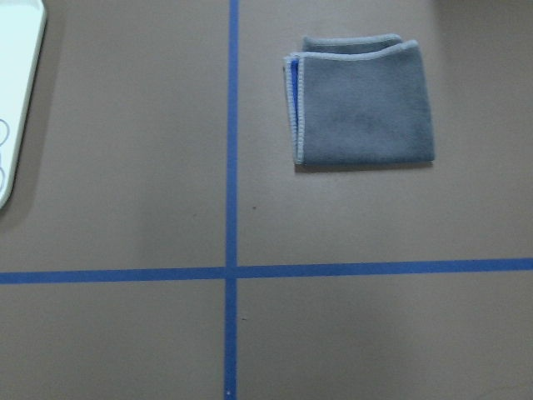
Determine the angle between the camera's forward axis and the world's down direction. 18°
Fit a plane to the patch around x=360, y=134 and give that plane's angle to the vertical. 87°
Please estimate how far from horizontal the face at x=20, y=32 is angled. 1°
